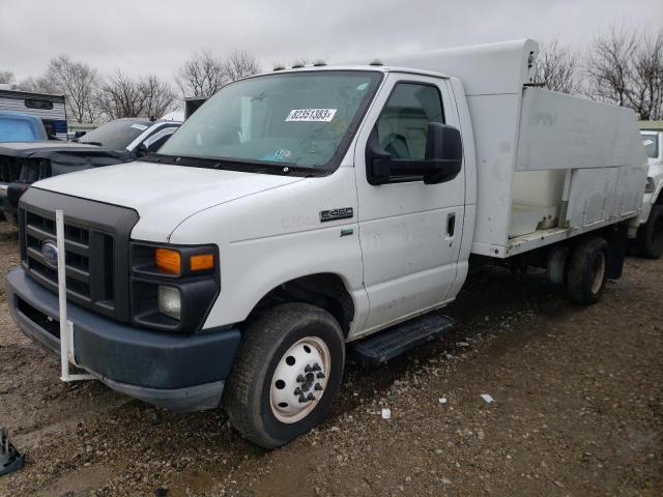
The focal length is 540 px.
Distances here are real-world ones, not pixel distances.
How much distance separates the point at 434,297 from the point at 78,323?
245 centimetres

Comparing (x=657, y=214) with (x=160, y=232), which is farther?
(x=657, y=214)

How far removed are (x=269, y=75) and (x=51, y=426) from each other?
9.10ft

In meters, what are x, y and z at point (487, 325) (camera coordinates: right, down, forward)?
(1.55, 0.77, 5.43)

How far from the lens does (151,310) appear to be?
2602 mm

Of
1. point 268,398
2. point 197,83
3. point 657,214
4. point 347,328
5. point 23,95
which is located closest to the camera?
point 268,398

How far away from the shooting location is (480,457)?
316 centimetres

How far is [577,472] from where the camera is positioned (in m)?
3.07

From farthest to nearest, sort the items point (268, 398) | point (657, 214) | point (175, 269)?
point (657, 214) > point (268, 398) > point (175, 269)

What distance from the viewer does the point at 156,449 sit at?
3115mm

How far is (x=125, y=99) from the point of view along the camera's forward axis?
152 feet

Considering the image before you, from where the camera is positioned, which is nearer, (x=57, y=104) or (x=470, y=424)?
(x=470, y=424)

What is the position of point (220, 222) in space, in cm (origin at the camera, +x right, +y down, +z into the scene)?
(-52, -12, 256)

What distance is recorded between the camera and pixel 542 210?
4988 millimetres

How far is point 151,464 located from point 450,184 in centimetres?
262

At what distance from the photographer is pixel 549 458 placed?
125 inches

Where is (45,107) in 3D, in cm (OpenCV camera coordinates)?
(-838, -414, 1592)

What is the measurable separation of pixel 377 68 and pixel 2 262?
5681 mm

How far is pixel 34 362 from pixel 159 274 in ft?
7.47

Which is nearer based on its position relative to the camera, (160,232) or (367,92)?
(160,232)

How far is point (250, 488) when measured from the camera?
111 inches

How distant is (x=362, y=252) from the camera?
3.29 metres

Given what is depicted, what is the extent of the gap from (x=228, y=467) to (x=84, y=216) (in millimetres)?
1547
